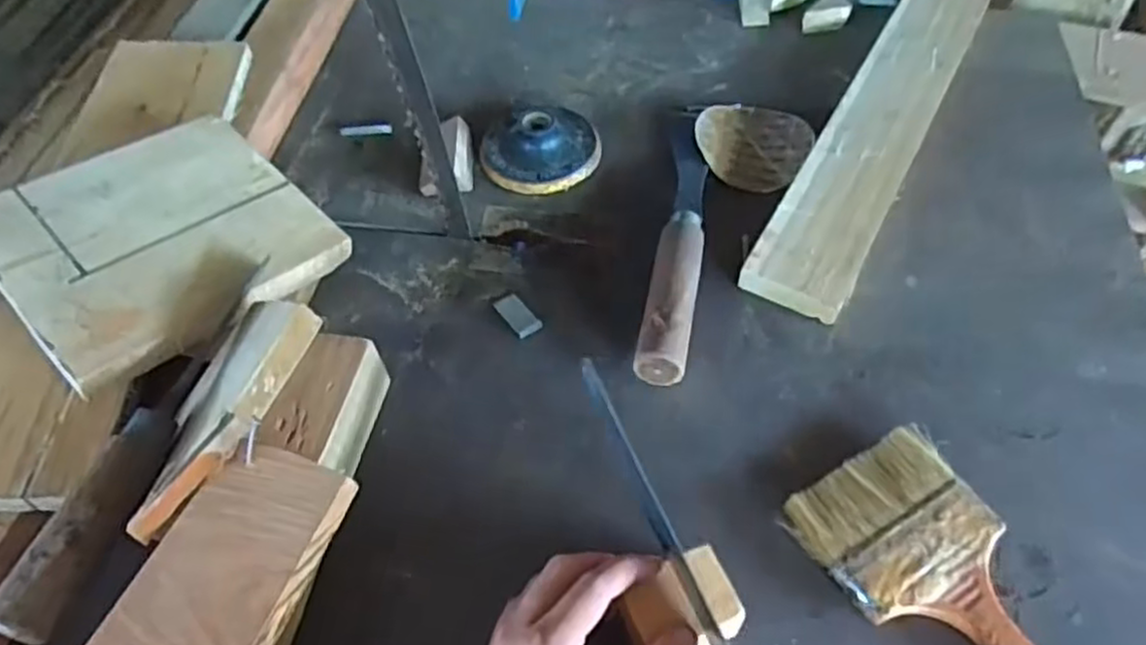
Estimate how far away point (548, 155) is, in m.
0.55
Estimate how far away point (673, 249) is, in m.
0.49
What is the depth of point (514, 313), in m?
0.49
